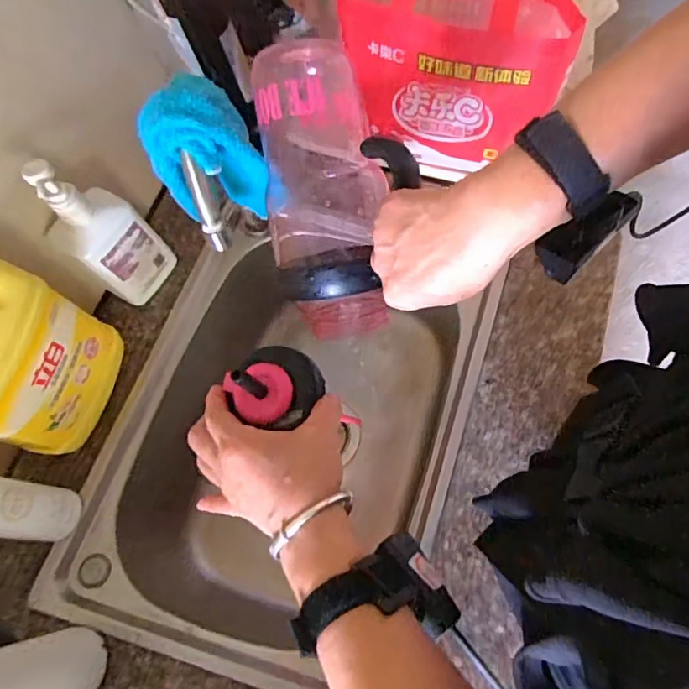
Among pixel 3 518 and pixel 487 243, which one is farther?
pixel 3 518

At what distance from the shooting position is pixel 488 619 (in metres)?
0.517

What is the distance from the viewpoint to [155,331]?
0.679 meters

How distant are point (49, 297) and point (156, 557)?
30.7cm

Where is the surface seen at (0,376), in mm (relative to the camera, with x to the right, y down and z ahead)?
(-281, 26, 491)

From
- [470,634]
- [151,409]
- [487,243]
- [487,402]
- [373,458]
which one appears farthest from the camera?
[373,458]

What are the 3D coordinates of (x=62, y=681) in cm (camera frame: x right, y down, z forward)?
(-22.7, 27.8, 48.0)

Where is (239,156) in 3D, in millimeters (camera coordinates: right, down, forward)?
(-83, -155, 454)

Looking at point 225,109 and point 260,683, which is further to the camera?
point 260,683

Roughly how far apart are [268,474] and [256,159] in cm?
26.6

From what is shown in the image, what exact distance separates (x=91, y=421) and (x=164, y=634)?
0.229m

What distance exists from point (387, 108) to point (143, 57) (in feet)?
0.909

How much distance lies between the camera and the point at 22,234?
56.3 cm

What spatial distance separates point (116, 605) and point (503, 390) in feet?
1.502

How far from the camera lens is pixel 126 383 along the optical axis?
656 millimetres

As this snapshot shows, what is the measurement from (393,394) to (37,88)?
1.768 feet

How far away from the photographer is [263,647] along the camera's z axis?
0.553 m

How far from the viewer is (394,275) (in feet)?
1.120

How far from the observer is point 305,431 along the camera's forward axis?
0.362 meters

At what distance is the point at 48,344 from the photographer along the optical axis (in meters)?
0.529

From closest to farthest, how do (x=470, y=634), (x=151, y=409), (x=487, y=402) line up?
(x=470, y=634)
(x=487, y=402)
(x=151, y=409)

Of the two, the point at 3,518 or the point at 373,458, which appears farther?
the point at 373,458

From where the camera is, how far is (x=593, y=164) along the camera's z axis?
282mm
